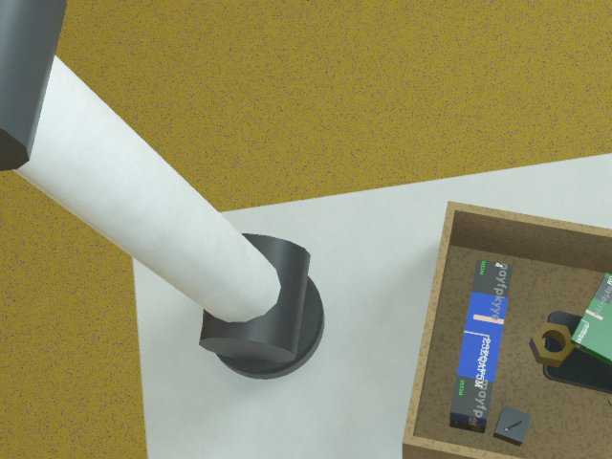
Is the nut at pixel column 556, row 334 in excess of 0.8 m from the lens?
Yes
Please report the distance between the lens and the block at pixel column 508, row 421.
1.140 m
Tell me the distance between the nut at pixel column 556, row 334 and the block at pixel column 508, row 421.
0.110 m
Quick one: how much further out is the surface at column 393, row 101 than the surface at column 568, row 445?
0.975 m
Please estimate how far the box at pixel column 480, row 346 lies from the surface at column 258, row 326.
0.231 m
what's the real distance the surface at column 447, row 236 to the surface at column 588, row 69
1.124 m
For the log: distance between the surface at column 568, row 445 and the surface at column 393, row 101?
1.095 m
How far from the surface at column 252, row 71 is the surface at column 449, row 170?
0.452 m
